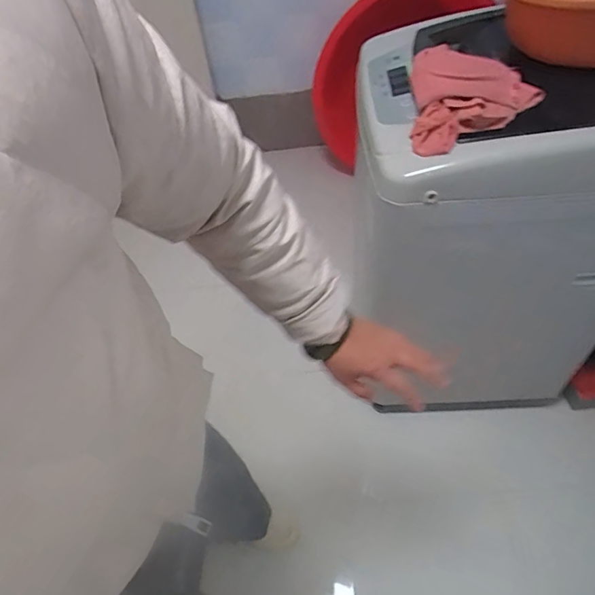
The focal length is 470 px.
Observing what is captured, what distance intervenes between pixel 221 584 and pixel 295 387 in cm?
50.7

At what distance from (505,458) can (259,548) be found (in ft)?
2.196

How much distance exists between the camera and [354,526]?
1.177m

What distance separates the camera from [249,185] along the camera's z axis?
1.342 ft

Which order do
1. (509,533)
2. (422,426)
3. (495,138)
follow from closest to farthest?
(495,138) → (509,533) → (422,426)

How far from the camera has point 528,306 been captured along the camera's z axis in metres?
0.861

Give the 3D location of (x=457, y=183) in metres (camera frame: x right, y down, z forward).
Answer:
(0.241, -0.172, 0.701)

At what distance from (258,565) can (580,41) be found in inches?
49.43

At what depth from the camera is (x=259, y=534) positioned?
106.9 cm

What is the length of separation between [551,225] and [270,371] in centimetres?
81.9

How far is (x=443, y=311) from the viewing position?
889mm

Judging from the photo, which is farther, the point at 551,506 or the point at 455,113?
the point at 551,506

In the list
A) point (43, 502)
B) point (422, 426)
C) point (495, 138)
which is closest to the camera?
point (43, 502)

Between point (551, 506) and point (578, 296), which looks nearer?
point (578, 296)

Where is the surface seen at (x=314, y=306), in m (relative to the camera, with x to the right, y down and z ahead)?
(0.018, 0.010, 0.493)

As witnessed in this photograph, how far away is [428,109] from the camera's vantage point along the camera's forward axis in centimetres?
71.1

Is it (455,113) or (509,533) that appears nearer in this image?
(455,113)

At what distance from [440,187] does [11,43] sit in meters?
0.637

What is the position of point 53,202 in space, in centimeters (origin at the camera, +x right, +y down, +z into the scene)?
(-8.8, -3.4, 16.9)

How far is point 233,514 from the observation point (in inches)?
42.54

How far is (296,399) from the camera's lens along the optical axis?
1312 mm

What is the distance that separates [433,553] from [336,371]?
843mm

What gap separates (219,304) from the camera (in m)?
1.328
